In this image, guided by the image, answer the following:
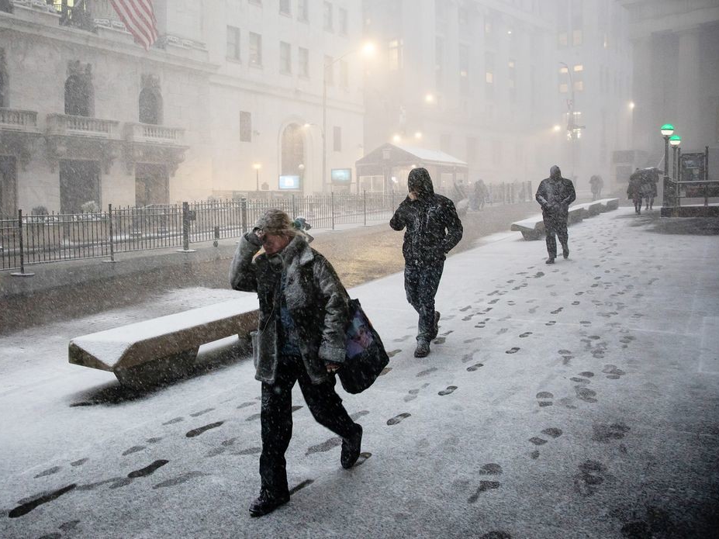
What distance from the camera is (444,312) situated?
28.9 ft

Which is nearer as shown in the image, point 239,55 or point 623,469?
point 623,469

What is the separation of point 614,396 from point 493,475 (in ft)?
5.99

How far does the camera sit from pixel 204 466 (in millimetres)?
4058

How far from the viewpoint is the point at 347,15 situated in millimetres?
50499

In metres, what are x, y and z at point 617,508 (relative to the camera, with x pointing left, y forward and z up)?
(-1.37, 3.38, -1.27)

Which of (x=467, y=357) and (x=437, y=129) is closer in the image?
(x=467, y=357)

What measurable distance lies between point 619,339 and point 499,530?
171 inches

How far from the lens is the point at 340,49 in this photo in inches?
1964

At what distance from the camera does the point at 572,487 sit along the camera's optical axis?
363 cm

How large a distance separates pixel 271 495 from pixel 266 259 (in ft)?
4.21

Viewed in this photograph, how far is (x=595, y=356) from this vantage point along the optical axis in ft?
20.7

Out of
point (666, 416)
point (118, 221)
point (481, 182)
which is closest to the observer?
point (666, 416)

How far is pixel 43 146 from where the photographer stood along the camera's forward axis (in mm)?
29506

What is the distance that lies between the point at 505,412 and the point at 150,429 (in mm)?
2694

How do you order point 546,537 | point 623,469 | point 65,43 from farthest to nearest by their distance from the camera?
point 65,43, point 623,469, point 546,537

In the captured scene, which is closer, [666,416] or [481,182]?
[666,416]

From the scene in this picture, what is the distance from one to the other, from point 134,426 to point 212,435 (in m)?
0.70

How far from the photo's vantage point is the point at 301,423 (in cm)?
483

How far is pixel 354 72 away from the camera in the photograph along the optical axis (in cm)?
5159

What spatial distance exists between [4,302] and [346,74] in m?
43.4

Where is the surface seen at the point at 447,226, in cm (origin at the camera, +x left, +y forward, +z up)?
(-91, 654, 45)

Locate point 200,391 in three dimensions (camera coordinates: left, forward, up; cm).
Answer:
(143, 572, -109)
